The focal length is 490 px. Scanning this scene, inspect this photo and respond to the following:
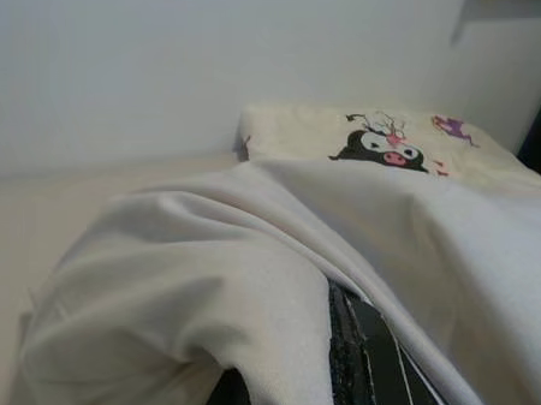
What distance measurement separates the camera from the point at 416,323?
0.098m

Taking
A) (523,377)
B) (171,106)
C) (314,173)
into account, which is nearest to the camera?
(523,377)

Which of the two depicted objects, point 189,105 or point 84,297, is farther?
point 189,105

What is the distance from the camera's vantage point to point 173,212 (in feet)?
0.436

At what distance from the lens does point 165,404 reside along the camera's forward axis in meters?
0.097

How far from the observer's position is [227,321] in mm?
76

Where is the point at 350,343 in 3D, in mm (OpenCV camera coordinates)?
(13, 22, 78)

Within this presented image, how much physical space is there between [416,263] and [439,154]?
956mm

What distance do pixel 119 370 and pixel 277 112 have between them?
86.1cm

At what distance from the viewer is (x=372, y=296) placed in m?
0.098

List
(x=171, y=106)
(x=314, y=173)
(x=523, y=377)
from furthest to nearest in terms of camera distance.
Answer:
(x=171, y=106) → (x=314, y=173) → (x=523, y=377)

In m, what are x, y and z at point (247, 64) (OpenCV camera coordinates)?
(-0.042, -0.243, 0.886)

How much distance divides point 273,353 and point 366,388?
0.014 metres

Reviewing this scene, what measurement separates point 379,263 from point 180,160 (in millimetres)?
807

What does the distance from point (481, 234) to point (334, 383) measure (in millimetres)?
50

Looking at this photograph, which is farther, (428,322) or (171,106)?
(171,106)

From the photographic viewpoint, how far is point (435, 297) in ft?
0.330

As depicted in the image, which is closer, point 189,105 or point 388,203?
point 388,203

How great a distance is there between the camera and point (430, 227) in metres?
0.108

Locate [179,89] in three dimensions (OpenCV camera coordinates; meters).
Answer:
(-0.156, -0.193, 0.851)

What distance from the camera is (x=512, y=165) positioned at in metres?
1.064

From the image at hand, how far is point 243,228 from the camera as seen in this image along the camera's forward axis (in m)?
0.120

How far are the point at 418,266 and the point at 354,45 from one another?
92.9 cm
